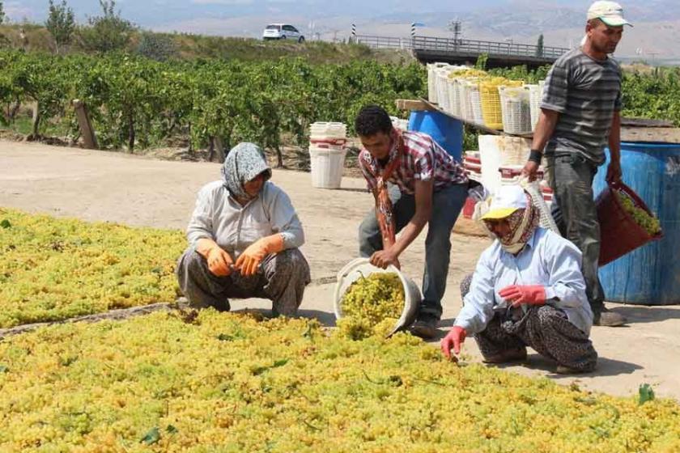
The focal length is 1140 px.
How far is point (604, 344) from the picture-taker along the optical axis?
7.36 metres

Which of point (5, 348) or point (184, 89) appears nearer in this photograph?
point (5, 348)

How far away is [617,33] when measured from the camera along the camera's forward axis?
25.0 ft

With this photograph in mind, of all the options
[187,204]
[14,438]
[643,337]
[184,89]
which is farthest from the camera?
[184,89]

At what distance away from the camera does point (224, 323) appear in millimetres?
7309

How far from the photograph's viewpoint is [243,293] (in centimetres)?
788

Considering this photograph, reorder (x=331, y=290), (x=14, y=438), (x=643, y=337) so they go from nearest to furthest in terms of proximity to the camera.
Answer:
1. (x=14, y=438)
2. (x=643, y=337)
3. (x=331, y=290)

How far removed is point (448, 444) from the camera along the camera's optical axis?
5.10 meters

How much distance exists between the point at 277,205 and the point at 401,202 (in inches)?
33.1

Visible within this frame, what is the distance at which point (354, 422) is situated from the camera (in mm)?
5422

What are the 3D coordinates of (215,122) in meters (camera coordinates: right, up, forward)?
(-2.15, 1.80, 19.69)

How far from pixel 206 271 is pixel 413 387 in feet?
7.19

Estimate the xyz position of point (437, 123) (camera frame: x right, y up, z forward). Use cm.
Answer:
(115, 122, 1339)

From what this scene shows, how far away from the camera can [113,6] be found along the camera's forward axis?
76938 mm

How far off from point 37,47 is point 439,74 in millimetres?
64030

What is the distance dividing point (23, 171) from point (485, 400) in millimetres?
11920

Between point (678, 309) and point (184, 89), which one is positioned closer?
point (678, 309)

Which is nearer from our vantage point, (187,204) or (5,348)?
(5,348)

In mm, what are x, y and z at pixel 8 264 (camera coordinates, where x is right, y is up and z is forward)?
(-2637, -299, 9039)

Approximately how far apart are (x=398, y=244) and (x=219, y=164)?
39.6ft

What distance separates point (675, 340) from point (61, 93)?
17.0m

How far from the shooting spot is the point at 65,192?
13922 millimetres

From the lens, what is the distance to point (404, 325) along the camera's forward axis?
23.8 ft
